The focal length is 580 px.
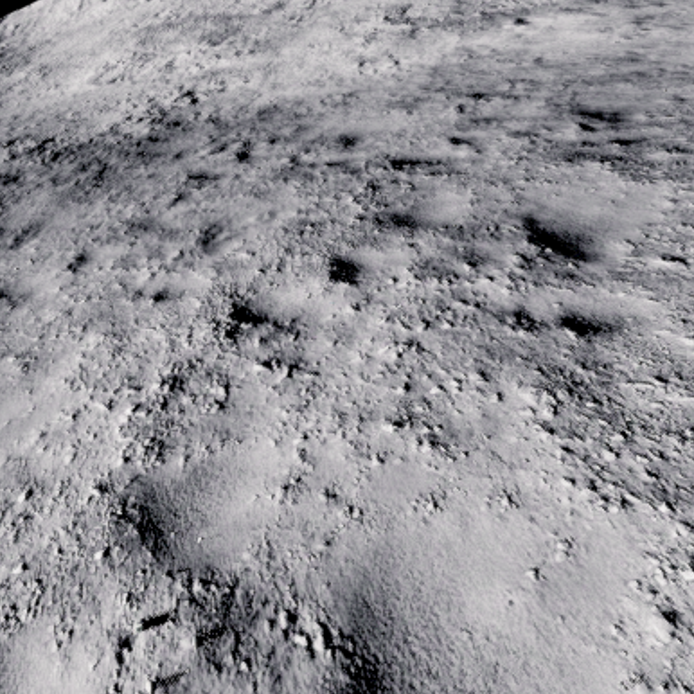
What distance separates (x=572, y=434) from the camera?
3394 mm

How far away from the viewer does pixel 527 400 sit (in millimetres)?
3678

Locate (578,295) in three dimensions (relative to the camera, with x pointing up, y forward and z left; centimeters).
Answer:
(42, 447, -173)

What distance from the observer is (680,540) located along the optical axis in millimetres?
2792

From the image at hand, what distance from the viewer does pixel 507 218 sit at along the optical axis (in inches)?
230

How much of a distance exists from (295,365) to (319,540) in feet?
5.16

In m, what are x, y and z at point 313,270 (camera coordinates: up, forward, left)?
(0.80, 5.77, 0.35)

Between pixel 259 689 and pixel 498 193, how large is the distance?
17.5ft

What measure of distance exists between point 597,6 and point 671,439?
17723mm

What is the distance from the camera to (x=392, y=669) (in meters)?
2.63

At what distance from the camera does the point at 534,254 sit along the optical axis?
5.12 metres

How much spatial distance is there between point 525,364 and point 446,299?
41.5 inches

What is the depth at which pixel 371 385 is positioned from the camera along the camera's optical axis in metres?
4.10

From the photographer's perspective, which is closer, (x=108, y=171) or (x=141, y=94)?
(x=108, y=171)

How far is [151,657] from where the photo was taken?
9.49 feet

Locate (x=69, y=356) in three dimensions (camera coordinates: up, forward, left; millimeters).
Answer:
(-76, 5418, 2673)

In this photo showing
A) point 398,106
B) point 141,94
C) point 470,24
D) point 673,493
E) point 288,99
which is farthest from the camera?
point 141,94

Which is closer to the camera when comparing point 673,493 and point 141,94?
point 673,493

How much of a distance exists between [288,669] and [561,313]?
2919 millimetres

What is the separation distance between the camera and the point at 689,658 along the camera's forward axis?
2.44 meters

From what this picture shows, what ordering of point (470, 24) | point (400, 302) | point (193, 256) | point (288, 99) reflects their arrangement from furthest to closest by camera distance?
point (470, 24) → point (288, 99) → point (193, 256) → point (400, 302)

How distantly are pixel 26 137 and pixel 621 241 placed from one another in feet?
70.7

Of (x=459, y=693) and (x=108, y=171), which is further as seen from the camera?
(x=108, y=171)
